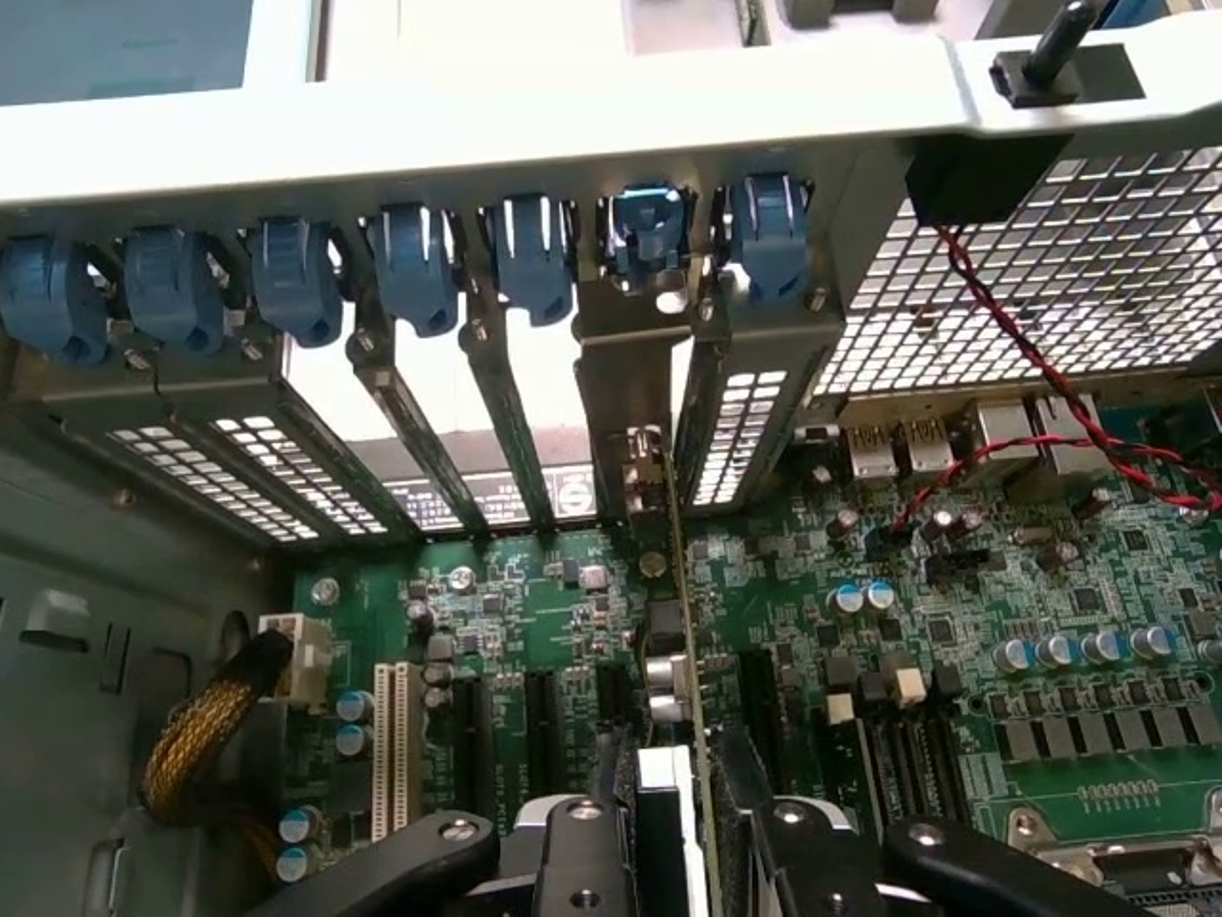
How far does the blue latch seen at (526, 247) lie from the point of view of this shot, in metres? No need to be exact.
0.12 metres
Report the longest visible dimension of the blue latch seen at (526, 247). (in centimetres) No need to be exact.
2 centimetres
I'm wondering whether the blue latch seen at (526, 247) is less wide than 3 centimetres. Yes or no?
yes
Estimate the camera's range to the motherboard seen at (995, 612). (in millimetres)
222 millimetres
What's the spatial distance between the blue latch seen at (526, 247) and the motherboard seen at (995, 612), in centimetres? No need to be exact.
18 centimetres
